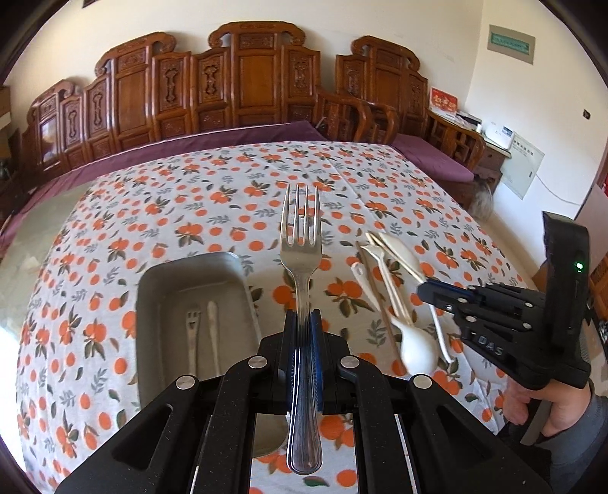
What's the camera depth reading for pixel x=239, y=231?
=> approx. 35.3cm
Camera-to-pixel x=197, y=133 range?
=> approx. 103.4cm
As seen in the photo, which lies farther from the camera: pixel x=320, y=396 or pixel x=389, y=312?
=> pixel x=389, y=312
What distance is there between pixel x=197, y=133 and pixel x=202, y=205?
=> approx. 94.4cm
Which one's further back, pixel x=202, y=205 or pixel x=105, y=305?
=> pixel x=202, y=205
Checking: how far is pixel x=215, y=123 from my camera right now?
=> approx. 103.2cm
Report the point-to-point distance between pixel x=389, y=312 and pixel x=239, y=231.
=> approx. 24.8cm
